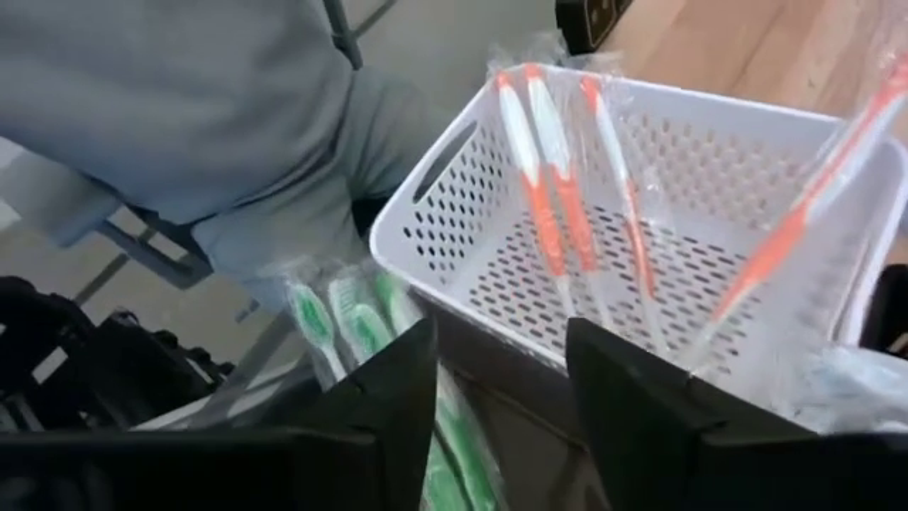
TCP to the toothbrush @ x=588, y=84 along tool axis (inches) ... 6.3
lateral and vertical fingertip move to the toothbrush @ x=588, y=84 (inches; positive means left and up) ... [-2.3, 2.2]
axial distance tip to the white basket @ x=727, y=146 (inches) ... 5.2
lateral correction for the white basket (inches; use signs: + is left) ... -4.8
the white basket up/down offset (gripper frame) (inches; positive means up) ... 1.1
